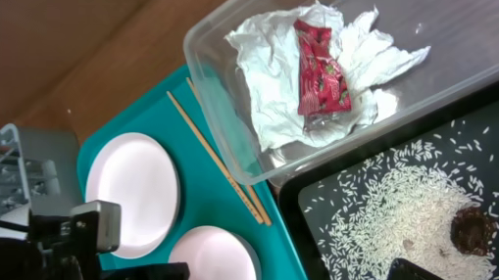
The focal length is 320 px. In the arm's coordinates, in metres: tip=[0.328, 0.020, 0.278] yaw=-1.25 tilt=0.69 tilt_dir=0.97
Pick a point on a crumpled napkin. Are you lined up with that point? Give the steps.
Crumpled napkin: pixel (275, 71)
Spot straight below the gripper: (348, 215)
Error right in the picture ≈ -0.076 m
Error up in the picture ≈ 0.168 m
Picture right, in the arm's axes = (cos(yaw), sin(yaw)) = (cos(-1.25), sin(-1.25)) = (0.315, -0.949)
Picture up, in the arm's axes = (-sin(yaw), cos(yaw)) = (0.949, 0.315)
Move = error right × picture right + error up × picture up = -0.076 × (0.315, -0.949) + 0.168 × (0.949, 0.315) = (0.135, 0.125) m
Goal = tip + move = (0.328, 0.020) + (0.135, 0.125) = (0.463, 0.145) m
Distance to move = √(0.135² + 0.125²) = 0.184 m
Lined up (within 0.02 m)? 0.184 ≥ 0.02, so no
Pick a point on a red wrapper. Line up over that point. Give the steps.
Red wrapper: pixel (319, 71)
Spot straight below the gripper: (348, 215)
Error right in the picture ≈ -0.019 m
Error up in the picture ≈ 0.150 m
Picture right, in the arm's axes = (cos(yaw), sin(yaw)) = (cos(-1.25), sin(-1.25)) = (0.315, -0.949)
Picture up, in the arm's axes = (-sin(yaw), cos(yaw)) = (0.949, 0.315)
Move = error right × picture right + error up × picture up = -0.019 × (0.315, -0.949) + 0.150 × (0.949, 0.315) = (0.136, 0.065) m
Goal = tip + move = (0.328, 0.020) + (0.136, 0.065) = (0.464, 0.085) m
Distance to move = √(0.136² + 0.065²) = 0.151 m
Lined up to begin with (within 0.02 m)? 0.151 ≥ 0.02, so no
